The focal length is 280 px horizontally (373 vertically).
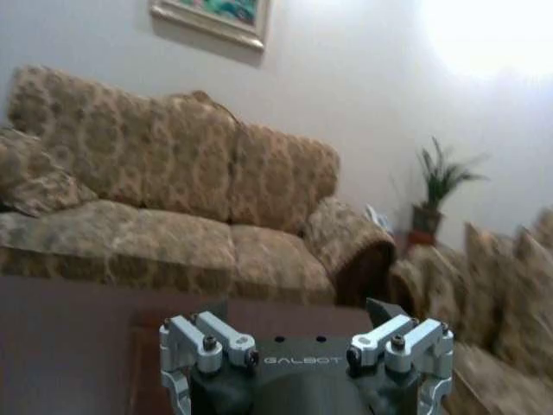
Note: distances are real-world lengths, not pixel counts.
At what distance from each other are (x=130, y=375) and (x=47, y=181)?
3.948ft

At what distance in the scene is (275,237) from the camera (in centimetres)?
180.9

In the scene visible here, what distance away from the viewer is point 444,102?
2.51m

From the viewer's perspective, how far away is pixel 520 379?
1043 mm

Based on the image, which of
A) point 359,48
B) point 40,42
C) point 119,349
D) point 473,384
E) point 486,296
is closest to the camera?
point 119,349

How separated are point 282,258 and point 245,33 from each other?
132.7 centimetres

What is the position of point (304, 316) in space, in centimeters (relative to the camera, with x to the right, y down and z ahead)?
(9.0, 26.7, 98.0)

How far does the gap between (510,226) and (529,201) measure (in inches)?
12.15

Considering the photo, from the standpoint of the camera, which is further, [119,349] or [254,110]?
[254,110]

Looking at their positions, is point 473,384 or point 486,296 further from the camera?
point 486,296

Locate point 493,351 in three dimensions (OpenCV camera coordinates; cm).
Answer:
(90.0, 43.1, 116.3)

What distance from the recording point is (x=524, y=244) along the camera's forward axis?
115.0cm

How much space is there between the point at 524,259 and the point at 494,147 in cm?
199.8

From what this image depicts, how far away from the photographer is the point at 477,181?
8.906 ft

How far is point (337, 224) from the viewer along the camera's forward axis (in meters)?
1.69

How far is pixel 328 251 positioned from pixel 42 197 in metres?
1.46

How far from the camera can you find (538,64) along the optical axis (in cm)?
262.6

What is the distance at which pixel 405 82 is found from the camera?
94.31 inches

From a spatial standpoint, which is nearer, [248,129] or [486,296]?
[486,296]

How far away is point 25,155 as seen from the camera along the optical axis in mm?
1354

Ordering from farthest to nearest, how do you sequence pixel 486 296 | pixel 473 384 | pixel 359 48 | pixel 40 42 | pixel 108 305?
pixel 359 48, pixel 40 42, pixel 486 296, pixel 473 384, pixel 108 305

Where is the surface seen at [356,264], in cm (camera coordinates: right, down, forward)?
(41.5, 20.1, 149.8)

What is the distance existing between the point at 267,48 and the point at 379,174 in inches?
49.46
